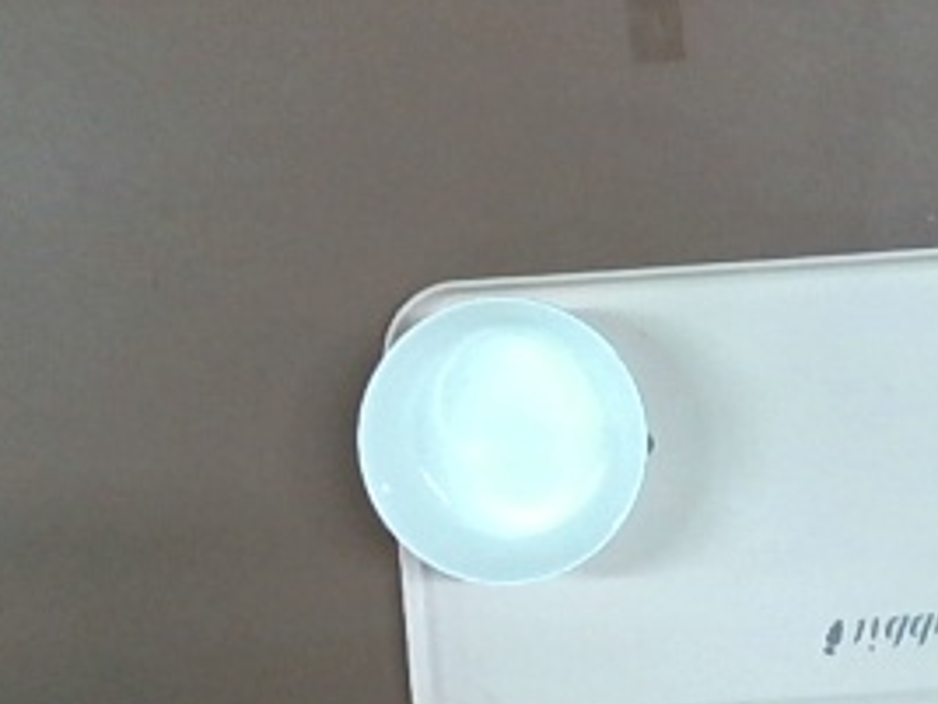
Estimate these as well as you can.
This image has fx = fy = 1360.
| the white bowl at pixel (505, 422) depth (centimeters) | 59.3 |
| the white bowl at pixel (505, 422) - width (centimeters) | 12.0 |
